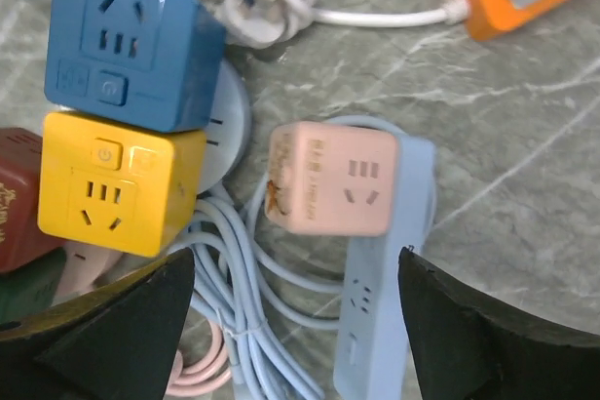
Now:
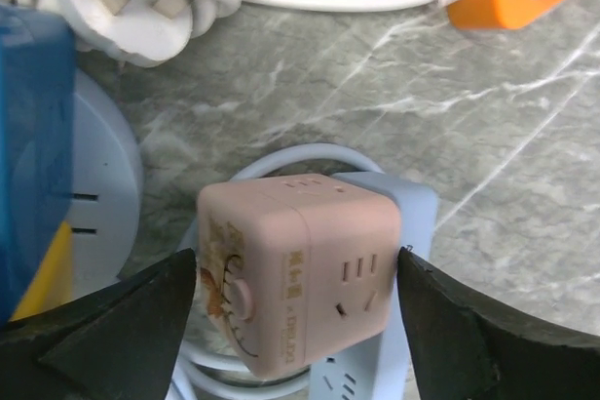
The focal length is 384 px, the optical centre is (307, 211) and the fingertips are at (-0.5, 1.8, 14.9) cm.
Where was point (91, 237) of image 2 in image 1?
[214, 147]
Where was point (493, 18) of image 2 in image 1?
[488, 24]
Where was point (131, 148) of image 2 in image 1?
[246, 107]
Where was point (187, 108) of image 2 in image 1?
[281, 86]
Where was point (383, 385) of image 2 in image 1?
[389, 295]
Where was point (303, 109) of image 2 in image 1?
[356, 92]
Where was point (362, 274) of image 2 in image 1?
[366, 175]
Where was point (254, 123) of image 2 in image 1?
[322, 99]
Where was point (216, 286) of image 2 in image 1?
[274, 185]
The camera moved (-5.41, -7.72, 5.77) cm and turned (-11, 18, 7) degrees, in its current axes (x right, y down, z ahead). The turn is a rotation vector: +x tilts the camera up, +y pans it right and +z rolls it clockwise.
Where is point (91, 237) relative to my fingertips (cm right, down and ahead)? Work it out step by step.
In image 1: (214, 147)
Lens distortion: small
Without the rotation = (214, 147) rotated by (11, -18, -7) degrees = (46, 74)
Disparity in y = 74 - 237 = -163 px
Pixels from centre = 74 - 211 = -137 px
Depth = (focal length * move down - pixels from centre * move ahead) / disparity = (384 * (-7.72) - (-137) * 5.77) / (-163) = (-2964.48 - (-790.49)) / (-163) = -2173.99 / (-163) = 13.3 cm
Right of the camera = (x - centre x) * depth / focal length = (91 - 307) * 13.3 / 384 = -7.5 cm
Down from the camera = (y - centre y) * depth / focal length = (237 - 211) * 13.3 / 384 = 0.9 cm
From the fingertips = (right, down, depth) - fingertips = (-7.5, 0.9, 13.3) - (-0.5, 1.8, 14.9) = (-7.0, -0.9, -1.6) cm
Between the fingers? no
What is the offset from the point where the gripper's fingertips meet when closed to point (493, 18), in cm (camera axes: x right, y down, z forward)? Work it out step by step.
In image 1: (488, 24)
Lens distortion: small
Without the rotation = (488, 24) rotated by (11, -18, -7) degrees = (340, -71)
Disparity in x = 340 - 493 = -153 px
Pixels from centre = 340 - 307 = 33 px
Depth = (focal length * move right - pixels from centre * move ahead) / disparity = (384 * (-5.41) - 33 * 5.77) / (-153) = (-2077.44 - 190.41) / (-153) = -2267.85 / (-153) = 14.8 cm
Right of the camera: about 7.3 cm
Down from the camera: about -7.6 cm
From the fingertips = (right, down, depth) - fingertips = (7.3, -7.6, 14.8) - (-0.5, 1.8, 14.9) = (7.8, -9.4, -0.1) cm
Between the fingers? no
